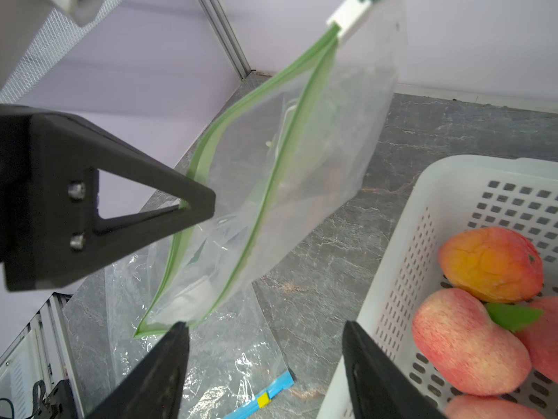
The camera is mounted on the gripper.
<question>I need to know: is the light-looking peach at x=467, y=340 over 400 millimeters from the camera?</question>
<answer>No.</answer>
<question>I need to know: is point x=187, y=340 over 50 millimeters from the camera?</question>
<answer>Yes.</answer>
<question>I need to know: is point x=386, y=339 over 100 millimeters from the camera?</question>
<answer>Yes.</answer>
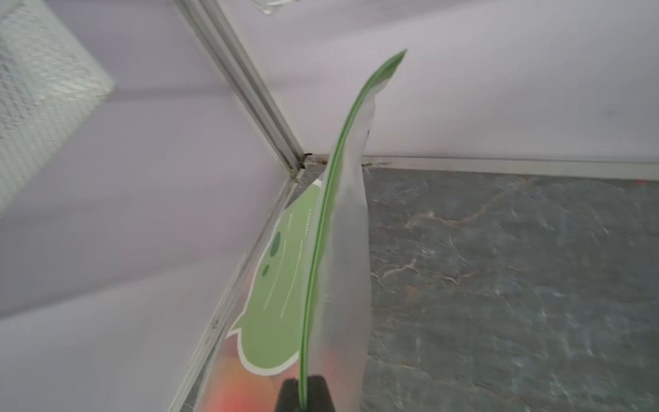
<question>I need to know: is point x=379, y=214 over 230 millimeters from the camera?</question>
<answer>Yes.</answer>
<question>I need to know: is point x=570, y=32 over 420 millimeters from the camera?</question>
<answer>No.</answer>
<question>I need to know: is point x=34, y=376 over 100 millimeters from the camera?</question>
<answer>Yes.</answer>
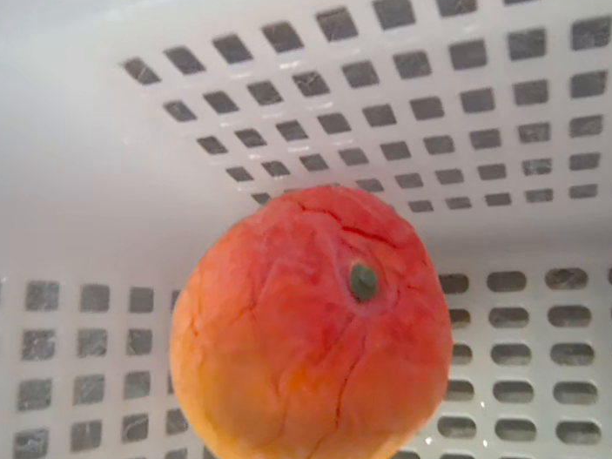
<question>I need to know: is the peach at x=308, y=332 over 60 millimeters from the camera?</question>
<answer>Yes.</answer>
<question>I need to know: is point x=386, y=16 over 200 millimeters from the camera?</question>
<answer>No.</answer>
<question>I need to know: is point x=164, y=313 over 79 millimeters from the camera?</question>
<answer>Yes.</answer>
